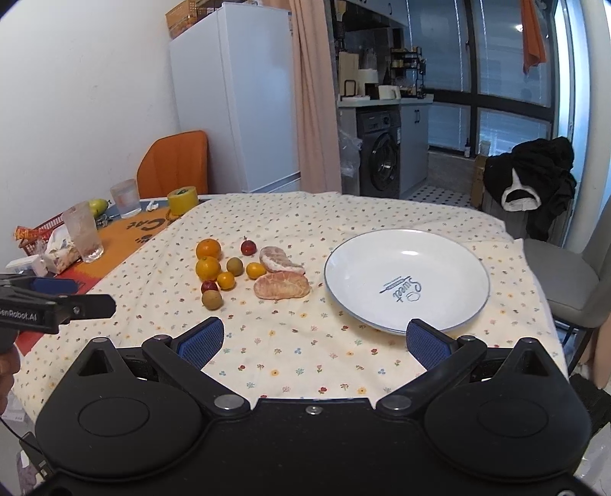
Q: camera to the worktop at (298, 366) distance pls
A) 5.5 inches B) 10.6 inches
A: B
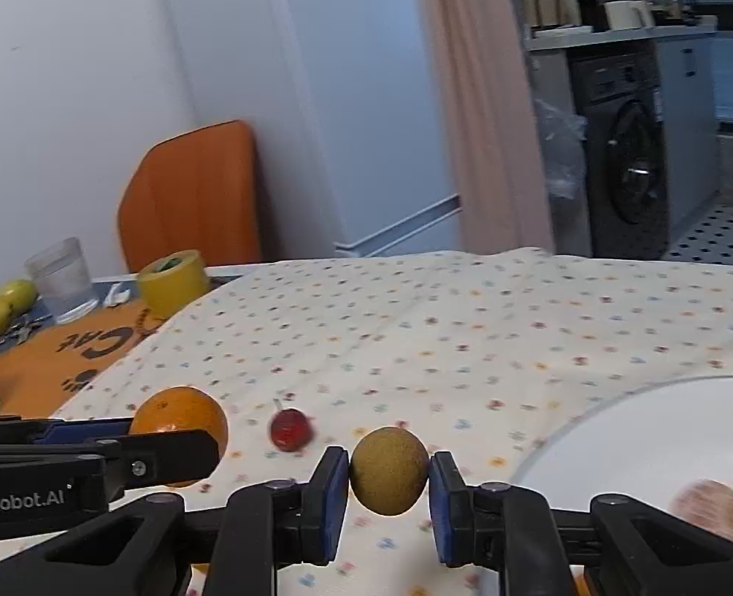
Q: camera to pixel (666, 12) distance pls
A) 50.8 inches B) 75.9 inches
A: B
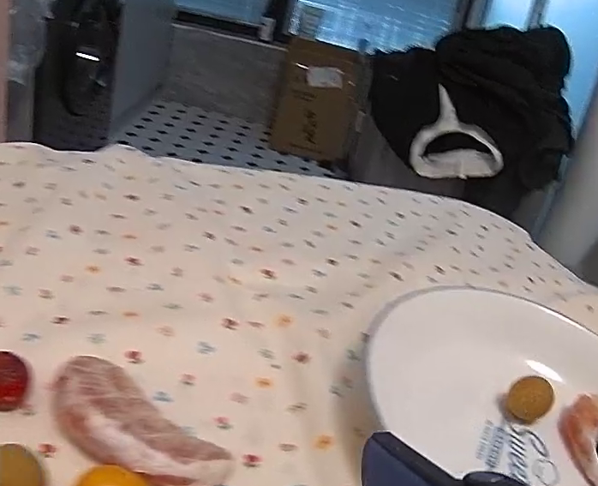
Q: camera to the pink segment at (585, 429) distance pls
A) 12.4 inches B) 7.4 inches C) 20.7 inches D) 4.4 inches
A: A
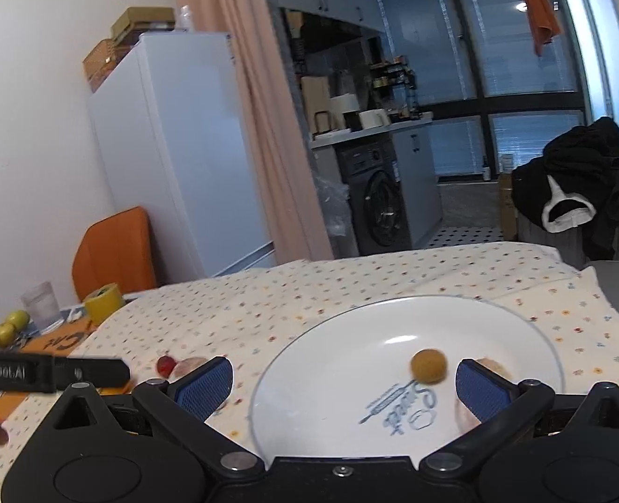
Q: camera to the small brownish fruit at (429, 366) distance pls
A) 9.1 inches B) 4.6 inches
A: A
